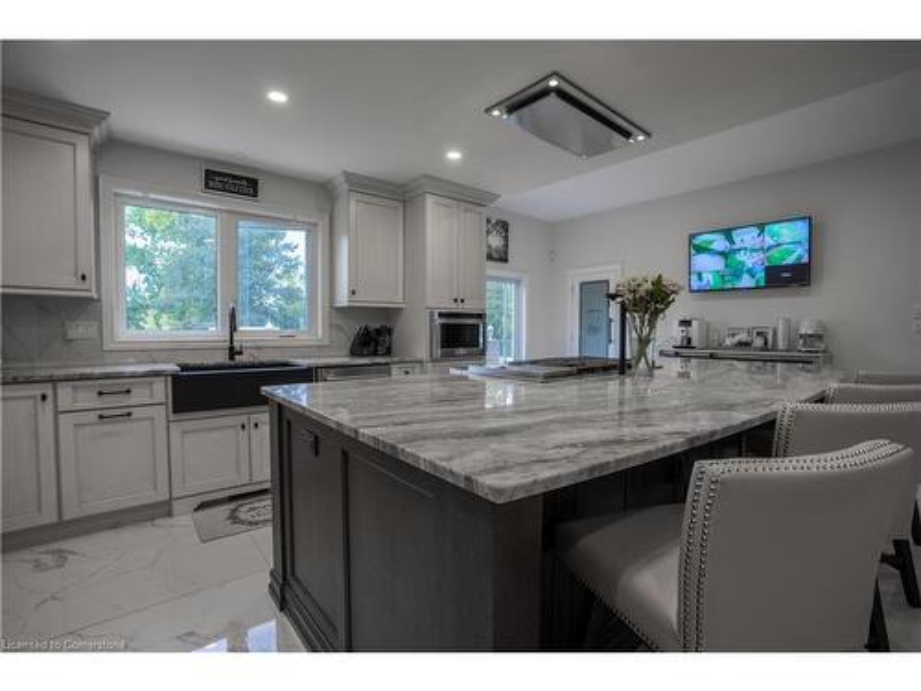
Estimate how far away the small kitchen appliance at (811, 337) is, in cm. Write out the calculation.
Opposite edges: (812, 319), (812, 352)
True size ≈ 28.5 cm
Apparent size = 352 - 319 = 33 px
Focal length ≈ 450 px
Distance = focal length * true size / apparent size = 450 * 28.5 / 33 = 388.6 cm
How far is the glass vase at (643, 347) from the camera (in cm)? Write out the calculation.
Opposite edges: (637, 323), (637, 372)
True size ≈ 25.2 cm
Apparent size = 372 - 323 = 49 px
Distance = focal length * true size / apparent size = 450 * 25.2 / 49 = 231.4 cm
